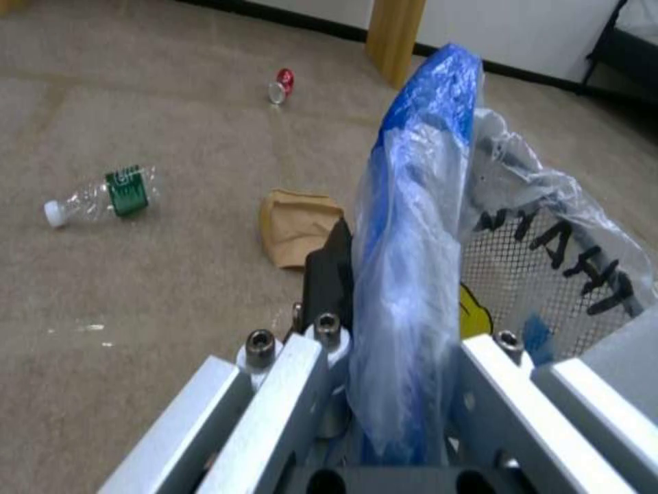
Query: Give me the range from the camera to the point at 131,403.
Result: That's 42 centimetres.
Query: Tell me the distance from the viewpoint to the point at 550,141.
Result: About 149 centimetres from the camera.
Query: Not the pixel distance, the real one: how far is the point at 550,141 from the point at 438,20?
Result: I get 75 centimetres.
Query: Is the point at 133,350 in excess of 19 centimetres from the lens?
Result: Yep
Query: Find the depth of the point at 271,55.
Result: Roughly 129 centimetres from the viewpoint.
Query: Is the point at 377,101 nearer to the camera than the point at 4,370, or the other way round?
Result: Should be the point at 4,370.
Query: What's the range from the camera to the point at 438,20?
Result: 179 centimetres.
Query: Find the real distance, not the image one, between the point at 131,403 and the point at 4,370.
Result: Roughly 15 centimetres.
